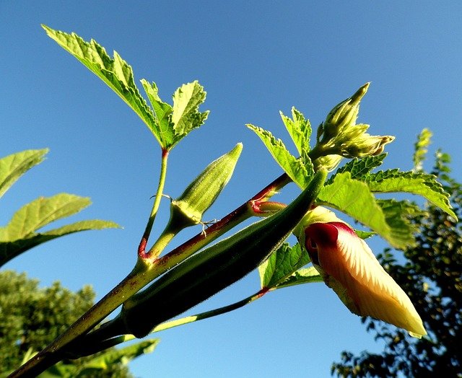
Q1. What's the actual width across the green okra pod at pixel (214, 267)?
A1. 0.020m

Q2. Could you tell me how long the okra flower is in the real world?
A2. 0.071m

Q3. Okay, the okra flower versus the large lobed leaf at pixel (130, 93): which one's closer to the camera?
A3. the okra flower

